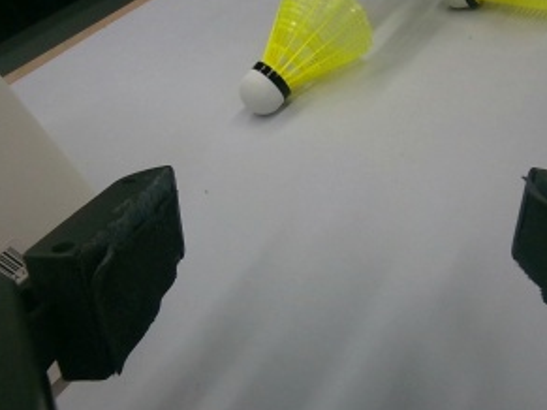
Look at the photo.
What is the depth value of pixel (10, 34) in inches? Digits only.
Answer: 61.7
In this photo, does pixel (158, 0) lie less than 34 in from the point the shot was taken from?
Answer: Yes.
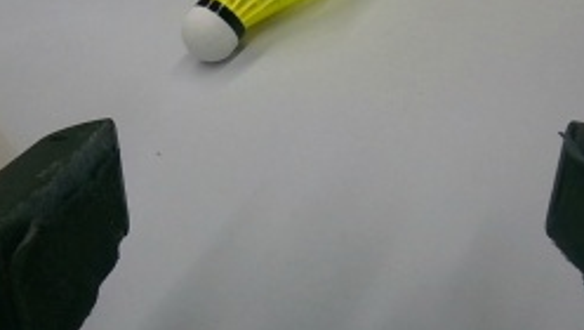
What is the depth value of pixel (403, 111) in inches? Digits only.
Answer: 7.7
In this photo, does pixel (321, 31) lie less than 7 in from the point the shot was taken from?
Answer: No.
